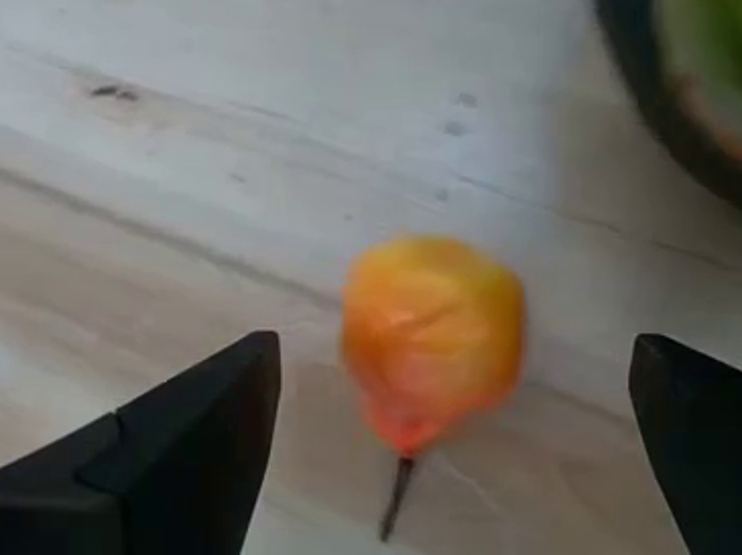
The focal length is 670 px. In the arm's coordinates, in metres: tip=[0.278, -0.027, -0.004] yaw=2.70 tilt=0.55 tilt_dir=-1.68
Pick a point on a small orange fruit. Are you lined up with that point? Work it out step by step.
Small orange fruit: pixel (434, 340)
Going straight down, the gripper lands at: (462, 360)
Offset right in the image ≈ -0.003 m
Offset up in the image ≈ 0.003 m
Image right, in the arm's axes = (cos(yaw), sin(yaw)) = (cos(2.70), sin(2.70)) = (-0.904, 0.427)
Image up, in the arm's axes = (-sin(yaw), cos(yaw)) = (-0.427, -0.904)
Move = offset right × image right + offset up × image up = -0.003 × (-0.904, 0.427) + 0.003 × (-0.427, -0.904) = (0.001, -0.004) m
Target = tip + move = (0.278, -0.027) + (0.001, -0.004) = (0.279, -0.031) m
Length of the move = √(0.001² + (-0.004)²) = 0.004 m
Lined up (within 0.02 m)? 0.004 < 0.02, so yes
